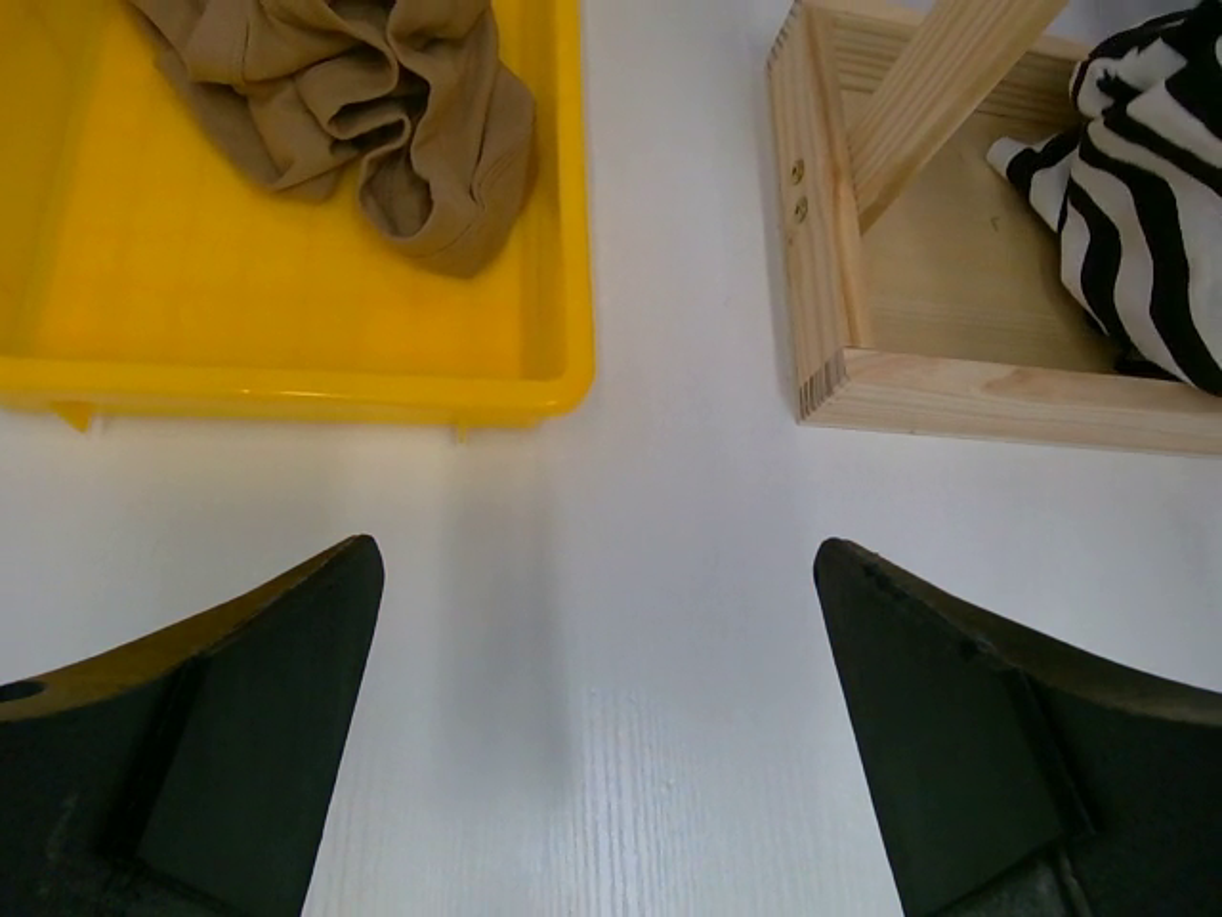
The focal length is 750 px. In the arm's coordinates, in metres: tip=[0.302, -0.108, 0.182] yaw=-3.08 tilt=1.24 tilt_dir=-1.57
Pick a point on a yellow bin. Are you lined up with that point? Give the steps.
Yellow bin: pixel (167, 287)
Spot straight below the gripper: (522, 659)
Error right in the image ≈ -0.165 m
Error up in the image ≈ 0.151 m
Image right, in the arm's axes = (cos(yaw), sin(yaw)) = (cos(-3.08), sin(-3.08)) = (-0.998, -0.062)
Image up, in the arm's axes = (-sin(yaw), cos(yaw)) = (0.062, -0.998)
Move = error right * image right + error up * image up = -0.165 * (-0.998, -0.062) + 0.151 * (0.062, -0.998) = (0.174, -0.140) m
New position = tip + move = (0.302, -0.108) + (0.174, -0.140) = (0.476, -0.248) m
Length of the move = sqrt(0.174^2 + (-0.140)^2) = 0.223 m
Lined up (within 0.02 m)? 0.223 >= 0.02, so no
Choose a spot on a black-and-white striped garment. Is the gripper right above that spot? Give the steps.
Black-and-white striped garment: pixel (1127, 186)
Spot straight below the gripper: (522, 659)
Error right in the image ≈ 0.266 m
Error up in the image ≈ 0.219 m
Image right, in the arm's axes = (cos(yaw), sin(yaw)) = (cos(-3.08), sin(-3.08)) = (-0.998, -0.062)
Image up, in the arm's axes = (-sin(yaw), cos(yaw)) = (0.062, -0.998)
Move = error right * image right + error up * image up = 0.266 * (-0.998, -0.062) + 0.219 * (0.062, -0.998) = (-0.252, -0.235) m
New position = tip + move = (0.302, -0.108) + (-0.252, -0.235) = (0.050, -0.343) m
Length of the move = sqrt((-0.252)^2 + (-0.235)^2) = 0.345 m
Lined up (within 0.02 m)? 0.345 >= 0.02, so no
